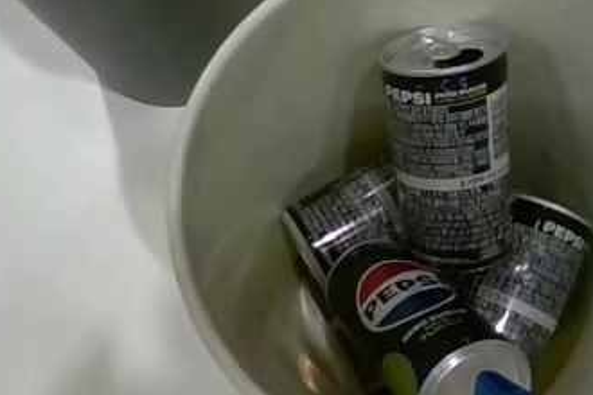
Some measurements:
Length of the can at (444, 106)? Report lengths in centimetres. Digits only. 11
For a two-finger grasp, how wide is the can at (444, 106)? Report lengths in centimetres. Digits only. 5
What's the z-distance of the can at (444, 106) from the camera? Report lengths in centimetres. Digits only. 30
